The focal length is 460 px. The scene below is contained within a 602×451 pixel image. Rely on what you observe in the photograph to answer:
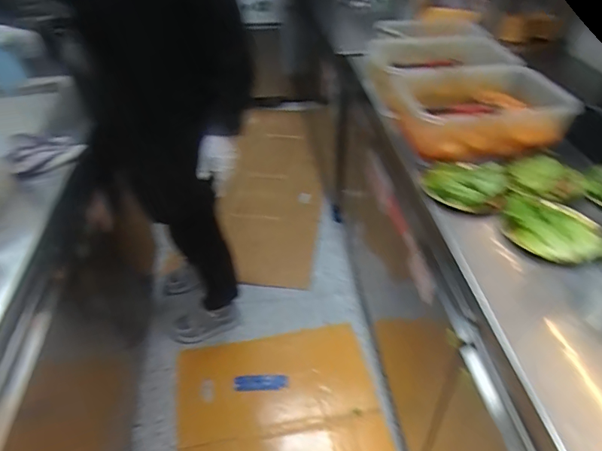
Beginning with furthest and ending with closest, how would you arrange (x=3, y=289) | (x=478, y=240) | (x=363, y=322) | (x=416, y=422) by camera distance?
(x=363, y=322), (x=416, y=422), (x=478, y=240), (x=3, y=289)

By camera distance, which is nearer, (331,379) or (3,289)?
(3,289)

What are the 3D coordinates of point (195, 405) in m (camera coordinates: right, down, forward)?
(-0.318, 0.543, 1.372)

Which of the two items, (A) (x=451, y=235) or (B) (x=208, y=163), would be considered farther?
(B) (x=208, y=163)

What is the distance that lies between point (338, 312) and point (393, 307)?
19.9 cm

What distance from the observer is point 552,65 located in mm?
1518

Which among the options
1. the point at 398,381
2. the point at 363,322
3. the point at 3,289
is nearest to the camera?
the point at 3,289

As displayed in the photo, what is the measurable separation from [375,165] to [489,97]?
1.121ft

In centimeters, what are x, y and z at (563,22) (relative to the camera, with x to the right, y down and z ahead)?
(81.2, -62.7, 140.8)

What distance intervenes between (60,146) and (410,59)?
0.86 metres

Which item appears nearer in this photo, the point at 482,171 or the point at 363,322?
the point at 482,171

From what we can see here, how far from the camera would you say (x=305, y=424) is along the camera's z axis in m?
1.34

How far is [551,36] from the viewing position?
144.1 centimetres

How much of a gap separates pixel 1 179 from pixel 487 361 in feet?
3.13

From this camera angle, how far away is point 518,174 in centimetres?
91.7

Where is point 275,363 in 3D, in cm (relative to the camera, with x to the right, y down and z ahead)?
(-8.6, 45.8, 151.1)

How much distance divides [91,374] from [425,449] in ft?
3.13

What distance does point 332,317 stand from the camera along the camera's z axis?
161.8 cm

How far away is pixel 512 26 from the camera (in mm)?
1430

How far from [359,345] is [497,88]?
2.952 ft

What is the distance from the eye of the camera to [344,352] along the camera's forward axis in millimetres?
1524

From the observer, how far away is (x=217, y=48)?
90.1 centimetres

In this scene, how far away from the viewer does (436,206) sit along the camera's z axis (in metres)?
0.90
